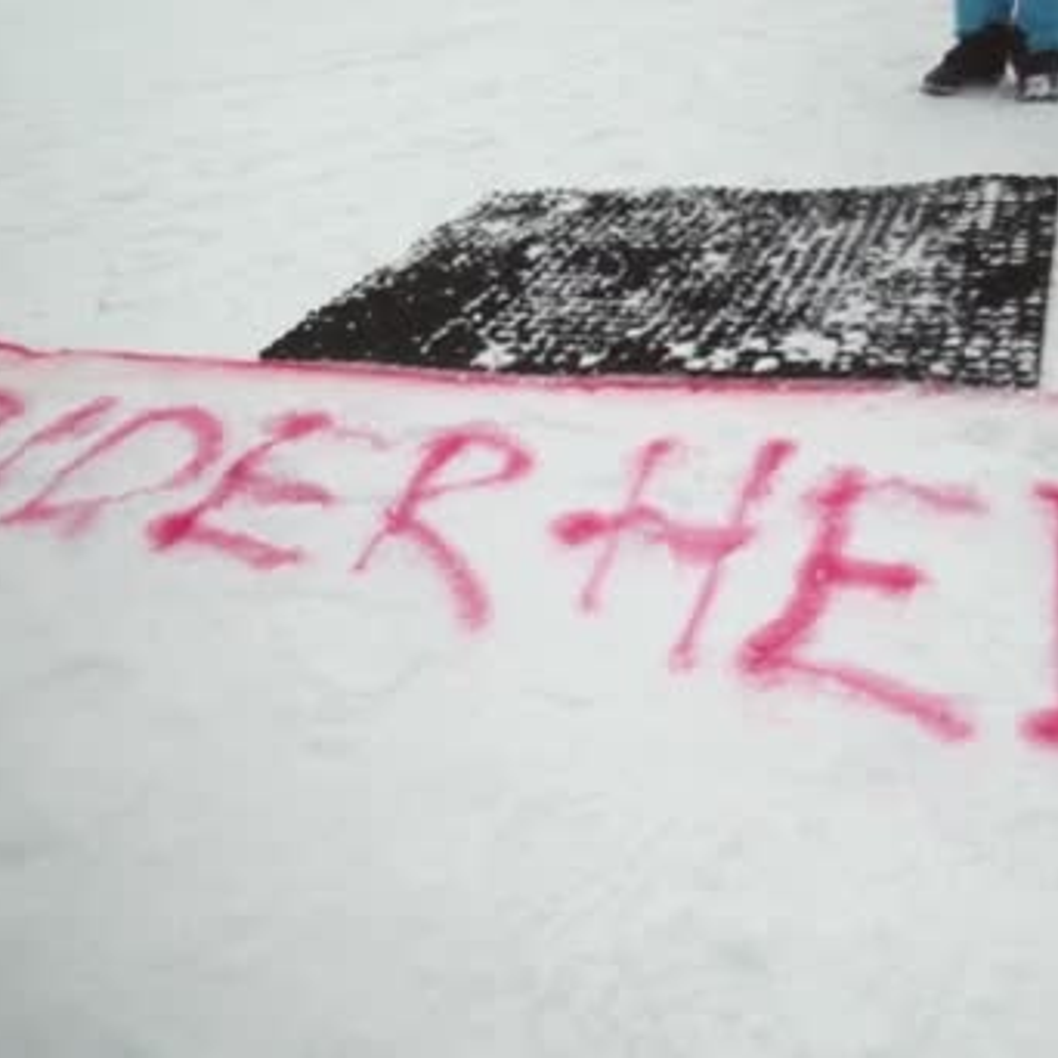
distance from camera to the black textured mat on snow at pixel [716, 283]: 9.6 feet
